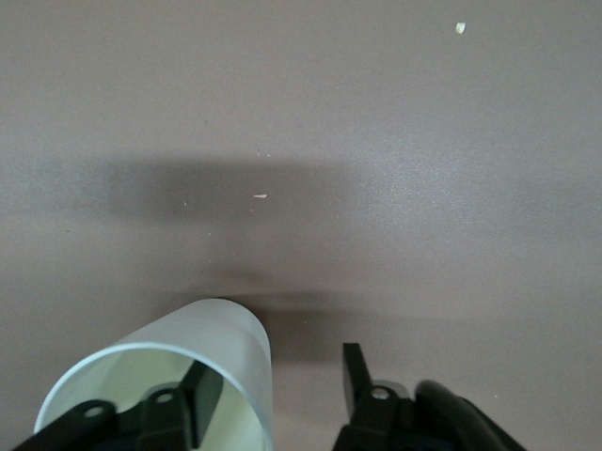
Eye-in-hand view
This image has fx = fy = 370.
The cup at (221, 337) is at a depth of 0.132 m.
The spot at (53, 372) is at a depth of 0.197 m.
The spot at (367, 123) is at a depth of 0.179 m.
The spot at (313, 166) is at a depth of 0.182 m.
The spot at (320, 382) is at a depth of 0.193 m.
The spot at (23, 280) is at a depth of 0.192 m.
